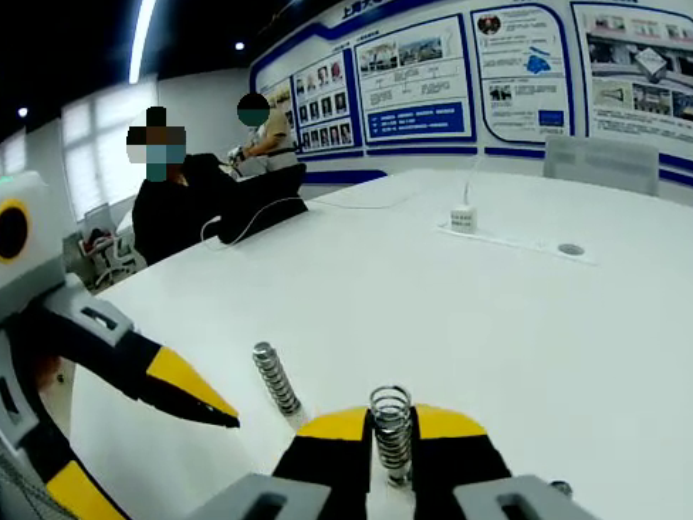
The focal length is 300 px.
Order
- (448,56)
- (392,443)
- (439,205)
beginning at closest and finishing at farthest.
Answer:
(392,443), (439,205), (448,56)

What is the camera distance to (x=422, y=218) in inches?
21.12

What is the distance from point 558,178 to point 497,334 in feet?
2.946

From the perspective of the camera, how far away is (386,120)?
2.551m

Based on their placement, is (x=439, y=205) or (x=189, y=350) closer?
(x=189, y=350)

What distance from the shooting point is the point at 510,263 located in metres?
0.324

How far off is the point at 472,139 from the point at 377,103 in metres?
1.031

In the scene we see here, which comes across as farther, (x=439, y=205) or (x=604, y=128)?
(x=604, y=128)

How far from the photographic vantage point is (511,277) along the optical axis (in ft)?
0.972

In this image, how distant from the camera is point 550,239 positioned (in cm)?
36.7

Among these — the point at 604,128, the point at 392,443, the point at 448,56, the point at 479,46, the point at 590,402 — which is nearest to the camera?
the point at 392,443

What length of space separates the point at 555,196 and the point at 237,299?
0.701m

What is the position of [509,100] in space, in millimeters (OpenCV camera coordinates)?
(1091, -1145, 1648)

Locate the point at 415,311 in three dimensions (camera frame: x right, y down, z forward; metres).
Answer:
(0.065, 0.050, 0.276)

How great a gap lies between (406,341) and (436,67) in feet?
7.951

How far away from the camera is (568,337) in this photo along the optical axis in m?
0.191

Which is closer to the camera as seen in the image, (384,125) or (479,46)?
(479,46)

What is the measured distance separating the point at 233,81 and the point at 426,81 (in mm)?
3451

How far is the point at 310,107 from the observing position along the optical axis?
10.728 feet

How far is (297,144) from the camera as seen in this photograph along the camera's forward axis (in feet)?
12.307

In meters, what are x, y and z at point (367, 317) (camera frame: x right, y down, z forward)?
(0.019, 0.055, 0.282)

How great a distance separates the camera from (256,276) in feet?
1.389

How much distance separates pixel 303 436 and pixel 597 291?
0.316 meters
